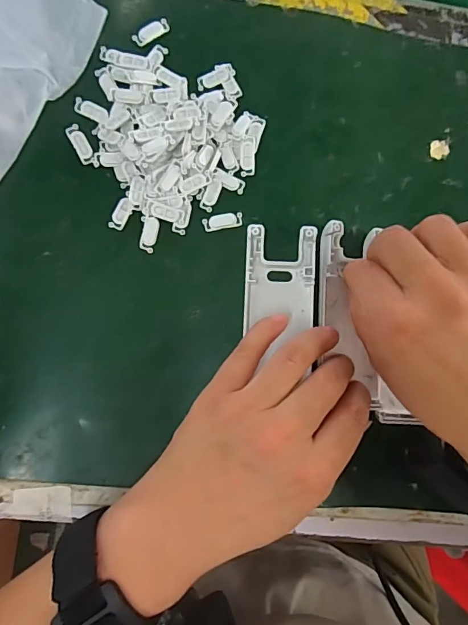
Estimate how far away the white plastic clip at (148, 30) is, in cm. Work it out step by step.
Edges: (133, 42), (167, 22)
Actual span: about 2.4 cm
Apparent span = sqrt((167 - 133)^2 + (42 - 22)^2) = 39 px
Focal length: about 440 px
Depth = focal length * actual span / apparent span = 440 * 2.4 / 39 = 27.1 cm
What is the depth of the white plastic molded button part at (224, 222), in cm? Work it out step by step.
Edges: (202, 225), (242, 218)
Actual span: about 2.4 cm
Apparent span = sqrt((242 - 202)^2 + (225 - 218)^2) = 41 px
Depth = focal length * actual span / apparent span = 440 * 2.4 / 41 = 25.8 cm
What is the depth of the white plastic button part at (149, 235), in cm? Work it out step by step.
Edges: (151, 216), (148, 253)
Actual span: about 2.1 cm
Apparent span = sqrt((151 - 148)^2 + (253 - 216)^2) = 37 px
Depth = focal length * actual span / apparent span = 440 * 2.1 / 37 = 25.0 cm
